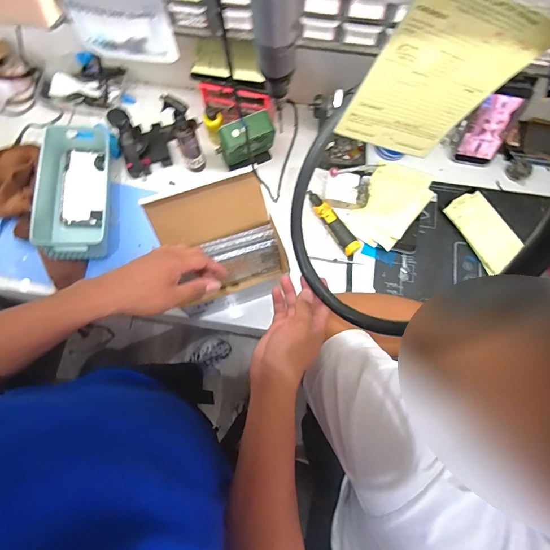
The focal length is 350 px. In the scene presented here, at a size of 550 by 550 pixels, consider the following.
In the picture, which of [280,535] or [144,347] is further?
[144,347]

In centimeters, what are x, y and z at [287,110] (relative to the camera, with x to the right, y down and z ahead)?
(2.6, -33.5, 71.3)

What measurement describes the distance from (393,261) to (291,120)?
1.155ft

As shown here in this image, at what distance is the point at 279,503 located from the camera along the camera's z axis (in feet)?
1.122

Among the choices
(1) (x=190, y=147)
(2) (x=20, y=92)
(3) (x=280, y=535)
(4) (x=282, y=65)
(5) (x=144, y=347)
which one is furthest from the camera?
(5) (x=144, y=347)

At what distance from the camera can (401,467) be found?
33.3cm

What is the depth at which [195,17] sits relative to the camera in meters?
0.469

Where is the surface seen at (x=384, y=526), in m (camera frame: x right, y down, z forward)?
(0.109, 0.251, 0.349)

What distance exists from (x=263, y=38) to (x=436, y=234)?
0.514 meters

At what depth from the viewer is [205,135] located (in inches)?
28.57

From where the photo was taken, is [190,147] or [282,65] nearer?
[282,65]

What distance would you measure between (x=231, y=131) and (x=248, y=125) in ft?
0.097

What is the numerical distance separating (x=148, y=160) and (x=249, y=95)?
0.759 feet

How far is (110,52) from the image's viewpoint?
305mm

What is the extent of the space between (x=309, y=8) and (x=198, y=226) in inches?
12.54

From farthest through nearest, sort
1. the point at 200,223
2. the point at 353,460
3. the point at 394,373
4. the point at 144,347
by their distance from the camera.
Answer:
the point at 144,347, the point at 200,223, the point at 394,373, the point at 353,460

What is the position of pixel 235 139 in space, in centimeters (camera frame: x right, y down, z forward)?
(-6.7, -23.0, 59.4)

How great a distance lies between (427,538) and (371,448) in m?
0.083

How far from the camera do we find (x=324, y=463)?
76.1 centimetres

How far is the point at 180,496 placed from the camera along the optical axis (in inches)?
11.14

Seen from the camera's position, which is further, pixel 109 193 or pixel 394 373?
pixel 109 193

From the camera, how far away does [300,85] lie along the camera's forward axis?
697mm

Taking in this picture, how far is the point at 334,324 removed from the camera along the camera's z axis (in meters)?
0.491
